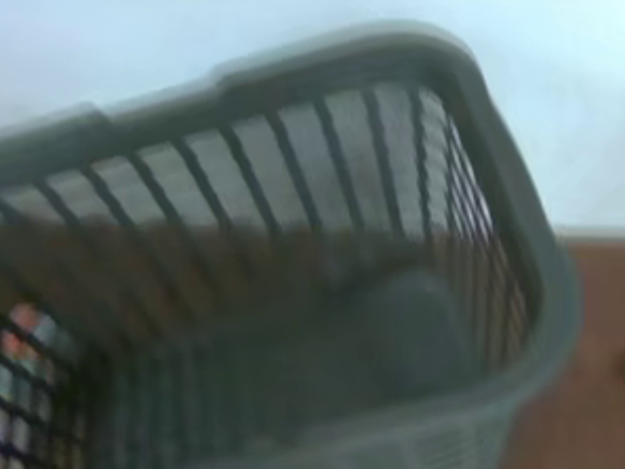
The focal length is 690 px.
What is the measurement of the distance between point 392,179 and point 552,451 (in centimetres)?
27.0

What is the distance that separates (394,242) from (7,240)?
323 mm

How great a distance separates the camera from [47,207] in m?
0.562

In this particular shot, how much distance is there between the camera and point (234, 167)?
559mm

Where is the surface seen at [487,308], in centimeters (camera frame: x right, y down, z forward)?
(15.9, 6.7, 60.2)

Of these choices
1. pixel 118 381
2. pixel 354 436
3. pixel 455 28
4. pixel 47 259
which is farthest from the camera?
pixel 118 381

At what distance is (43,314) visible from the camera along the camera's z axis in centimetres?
62.1

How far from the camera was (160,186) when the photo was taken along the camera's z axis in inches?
22.17

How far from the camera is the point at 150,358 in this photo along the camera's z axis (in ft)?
2.244

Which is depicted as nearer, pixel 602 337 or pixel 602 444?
pixel 602 444

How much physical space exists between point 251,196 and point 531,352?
318 millimetres

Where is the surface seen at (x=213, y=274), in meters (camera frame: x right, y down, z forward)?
(-0.088, 0.038, 0.647)

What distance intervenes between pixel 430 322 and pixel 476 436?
250 mm

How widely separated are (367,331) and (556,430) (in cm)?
19.3

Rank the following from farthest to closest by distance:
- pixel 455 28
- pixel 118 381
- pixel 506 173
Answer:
pixel 118 381, pixel 455 28, pixel 506 173

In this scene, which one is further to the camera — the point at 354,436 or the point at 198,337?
the point at 198,337

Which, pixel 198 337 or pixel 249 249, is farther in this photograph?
pixel 198 337

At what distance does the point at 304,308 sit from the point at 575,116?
30.9cm

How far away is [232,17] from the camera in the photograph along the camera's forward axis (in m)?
0.577

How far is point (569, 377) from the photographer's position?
59.0cm

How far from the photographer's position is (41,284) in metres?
0.609

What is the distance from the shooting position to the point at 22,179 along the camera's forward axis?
0.535 meters

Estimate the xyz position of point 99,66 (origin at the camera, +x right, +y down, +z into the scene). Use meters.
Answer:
(-0.189, -0.152, 0.661)
